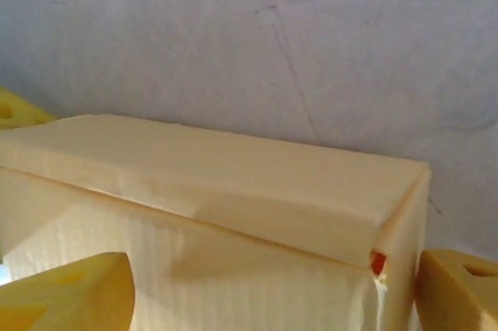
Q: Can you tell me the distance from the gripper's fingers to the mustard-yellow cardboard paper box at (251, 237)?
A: 0.6 in
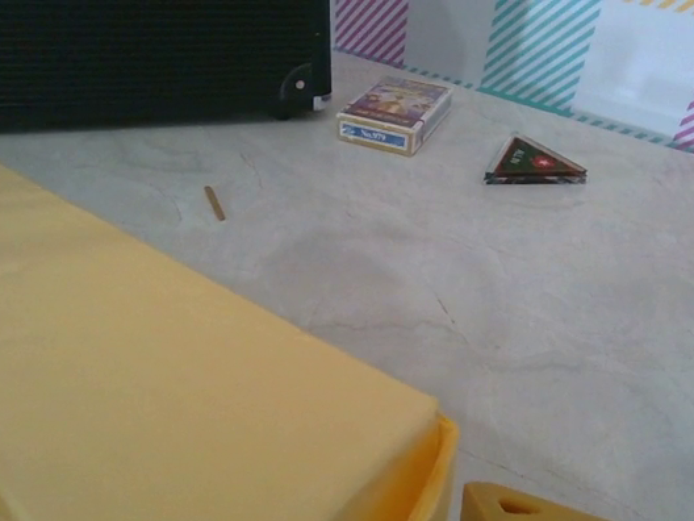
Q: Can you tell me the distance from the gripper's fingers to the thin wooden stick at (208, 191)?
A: 10.9 in
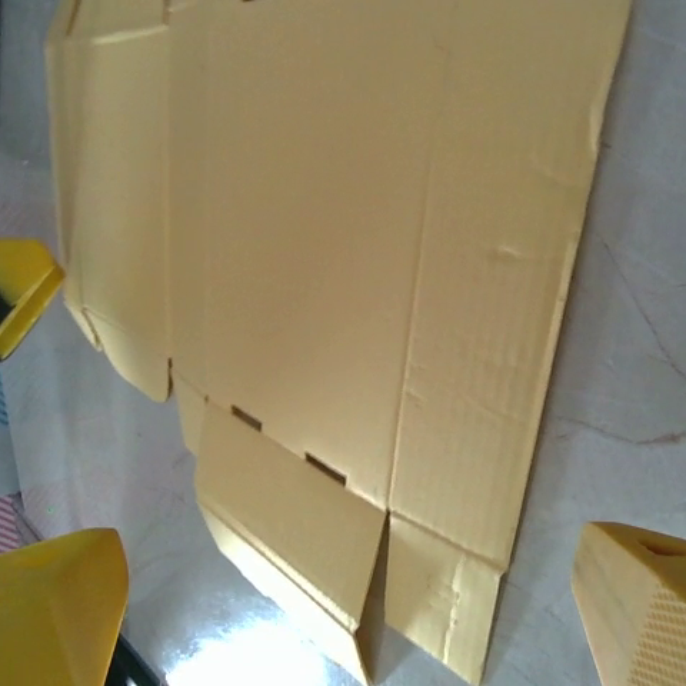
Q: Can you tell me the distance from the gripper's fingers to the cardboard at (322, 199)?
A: 4.6 in
